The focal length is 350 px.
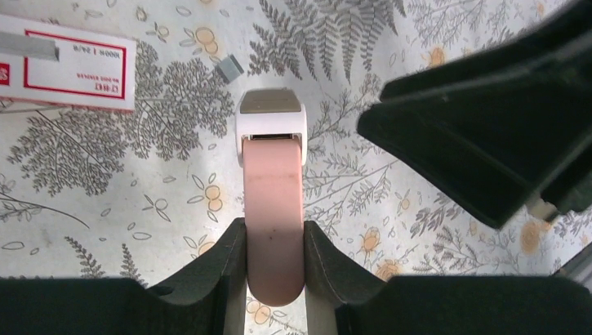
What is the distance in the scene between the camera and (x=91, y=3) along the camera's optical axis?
18.4 cm

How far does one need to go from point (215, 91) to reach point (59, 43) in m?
0.084

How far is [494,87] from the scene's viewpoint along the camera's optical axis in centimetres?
13.9

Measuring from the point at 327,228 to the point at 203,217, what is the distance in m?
0.095

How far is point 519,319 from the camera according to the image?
3.2 cm

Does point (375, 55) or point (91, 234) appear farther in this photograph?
point (375, 55)

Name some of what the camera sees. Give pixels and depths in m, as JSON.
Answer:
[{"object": "red-and-white staple box", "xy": [49, 59], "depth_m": 0.161}]

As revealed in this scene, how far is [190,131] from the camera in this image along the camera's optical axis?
0.211m

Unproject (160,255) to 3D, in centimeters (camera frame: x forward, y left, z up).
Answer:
(20.2, 8.0, -5.2)

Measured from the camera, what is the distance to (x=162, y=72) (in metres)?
0.202

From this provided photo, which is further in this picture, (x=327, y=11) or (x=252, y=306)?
(x=327, y=11)

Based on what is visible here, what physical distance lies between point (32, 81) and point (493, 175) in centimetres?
21.1

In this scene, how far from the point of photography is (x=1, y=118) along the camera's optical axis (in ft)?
0.539

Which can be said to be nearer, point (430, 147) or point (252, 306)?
point (430, 147)

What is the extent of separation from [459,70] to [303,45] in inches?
4.15

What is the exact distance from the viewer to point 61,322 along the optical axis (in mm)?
30

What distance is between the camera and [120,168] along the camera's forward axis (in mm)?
191

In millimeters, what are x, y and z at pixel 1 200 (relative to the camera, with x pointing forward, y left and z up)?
(164, 144, -16)
